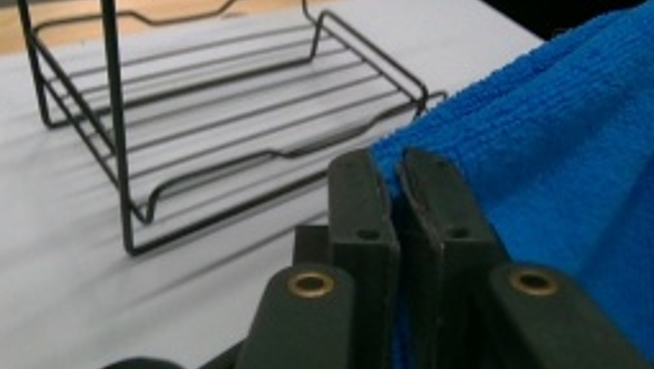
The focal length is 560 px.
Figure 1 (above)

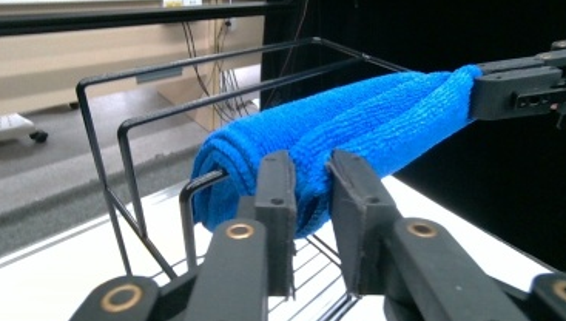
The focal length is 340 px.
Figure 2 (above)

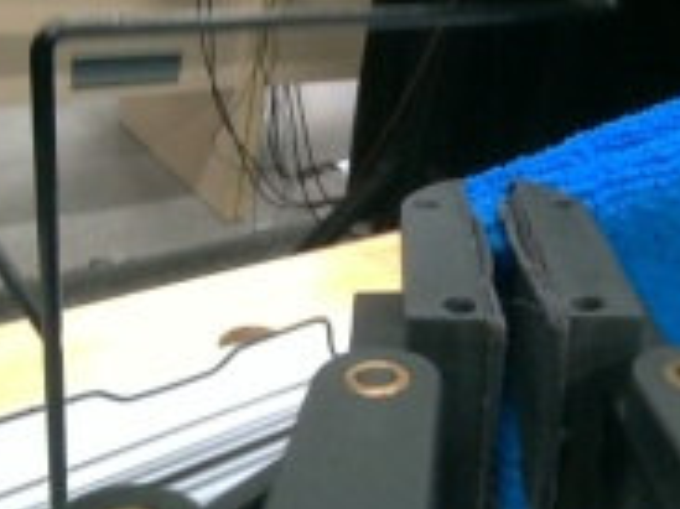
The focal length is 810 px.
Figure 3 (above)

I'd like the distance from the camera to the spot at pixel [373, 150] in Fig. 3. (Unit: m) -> 1.620
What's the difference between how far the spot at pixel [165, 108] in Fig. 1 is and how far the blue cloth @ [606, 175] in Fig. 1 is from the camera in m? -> 0.188
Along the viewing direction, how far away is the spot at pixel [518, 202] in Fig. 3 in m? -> 0.103
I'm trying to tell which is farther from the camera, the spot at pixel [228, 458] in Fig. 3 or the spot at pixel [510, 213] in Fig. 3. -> spot at pixel [228, 458] in Fig. 3
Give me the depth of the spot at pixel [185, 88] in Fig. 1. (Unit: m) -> 0.362
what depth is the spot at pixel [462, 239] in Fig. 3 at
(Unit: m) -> 0.095
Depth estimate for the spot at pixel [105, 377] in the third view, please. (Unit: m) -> 0.464
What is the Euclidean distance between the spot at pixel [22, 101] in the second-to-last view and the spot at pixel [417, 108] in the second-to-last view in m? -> 1.342
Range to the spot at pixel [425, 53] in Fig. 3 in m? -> 1.447
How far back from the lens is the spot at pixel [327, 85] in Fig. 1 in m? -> 0.405
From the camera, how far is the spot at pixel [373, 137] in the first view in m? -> 0.369
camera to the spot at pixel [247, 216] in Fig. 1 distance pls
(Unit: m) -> 0.295
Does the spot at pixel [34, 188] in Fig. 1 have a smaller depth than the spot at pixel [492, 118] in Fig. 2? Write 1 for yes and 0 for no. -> 0
